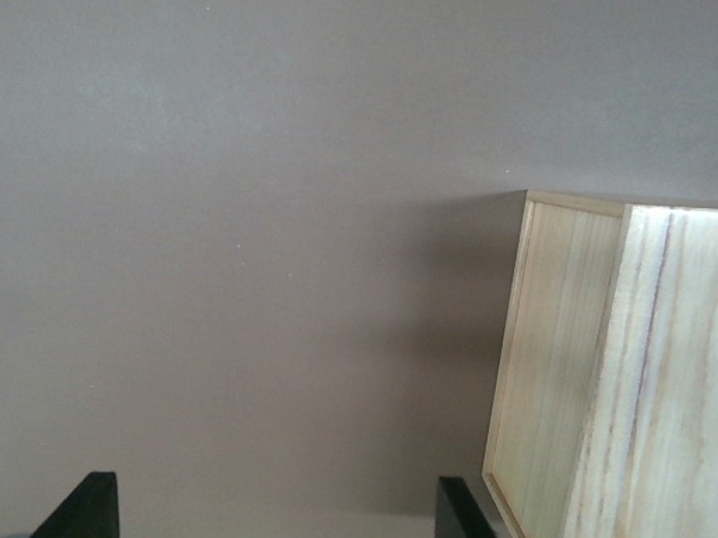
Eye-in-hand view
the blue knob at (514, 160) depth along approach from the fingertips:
can't see any blue knob
box pixel:
(641, 410)
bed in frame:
NO
